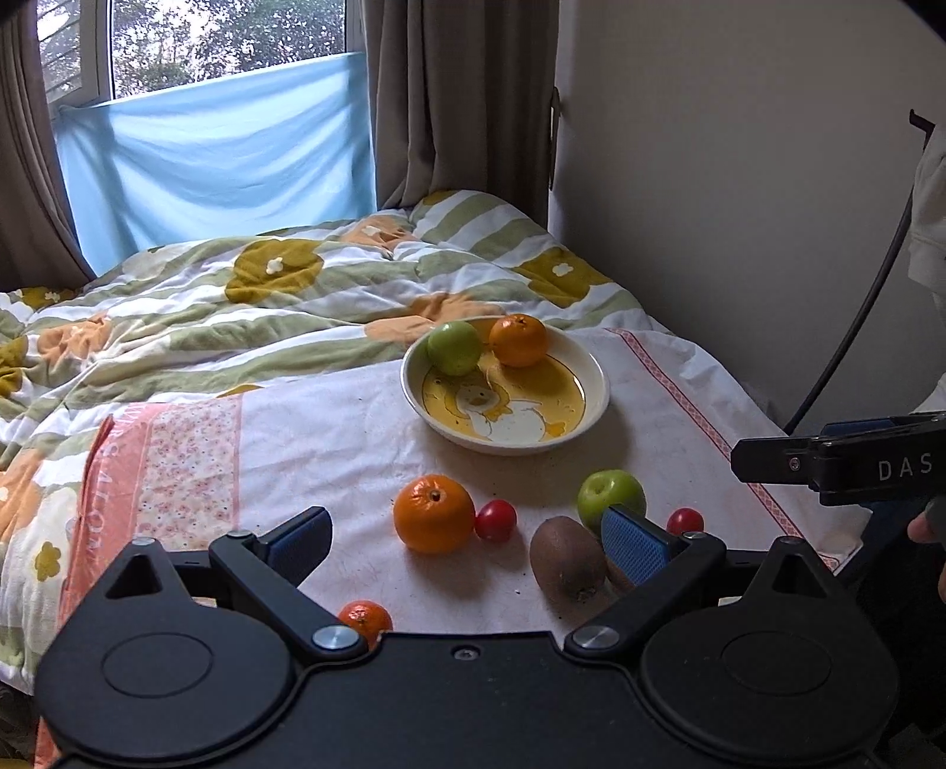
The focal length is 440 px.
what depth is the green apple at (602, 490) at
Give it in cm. I'd say 30.8 cm.
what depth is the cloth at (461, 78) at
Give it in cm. I'd say 103.3 cm.
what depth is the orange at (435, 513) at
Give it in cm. I'd say 29.1 cm.
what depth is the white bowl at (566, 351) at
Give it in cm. I'd say 46.5 cm.
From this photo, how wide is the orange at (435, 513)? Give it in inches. The orange at (435, 513): about 2.2 in.
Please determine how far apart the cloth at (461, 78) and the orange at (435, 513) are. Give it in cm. Close to 128.5 cm.
